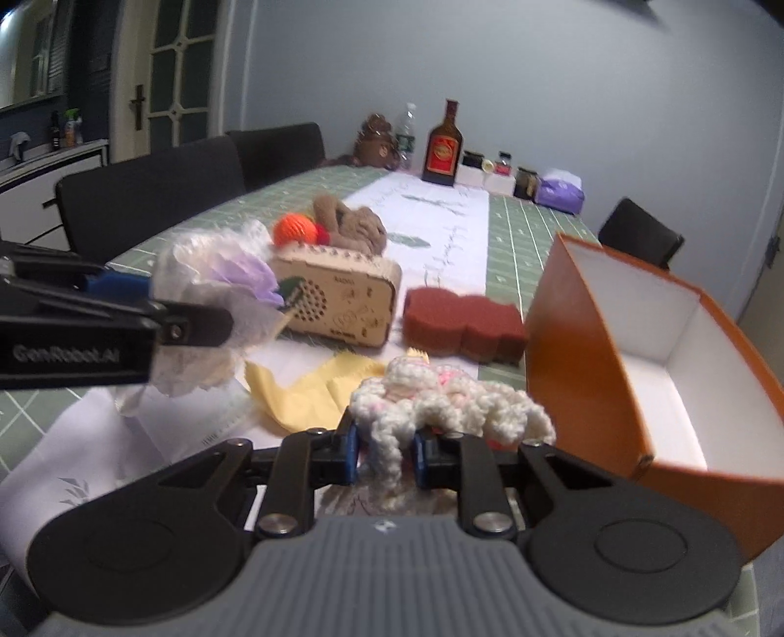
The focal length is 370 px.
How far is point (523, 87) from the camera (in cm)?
88.9
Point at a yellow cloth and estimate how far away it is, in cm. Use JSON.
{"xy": [303, 392], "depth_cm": 26.6}
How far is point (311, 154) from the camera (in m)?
0.961
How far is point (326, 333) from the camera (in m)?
0.324
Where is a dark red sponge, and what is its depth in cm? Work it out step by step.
Location: (461, 324)
Edges: (402, 316), (525, 336)
Size in the image = √((525 - 402)² + (336 - 316)²) = 125 px
True size ≈ 11.5 cm
Distance from the camera = focal length · true size / size in the image = 370 · 11.5 / 125 = 34.0 cm
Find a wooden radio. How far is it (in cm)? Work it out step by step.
Location: (337, 299)
Edges: (321, 335), (340, 249)
Size in the image = √((340 - 321)² + (335 - 249)²) = 88 px
True size ≈ 7.8 cm
Distance from the camera = focal length · true size / size in the image = 370 · 7.8 / 88 = 32.8 cm
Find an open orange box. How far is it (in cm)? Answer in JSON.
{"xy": [637, 353], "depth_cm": 37.9}
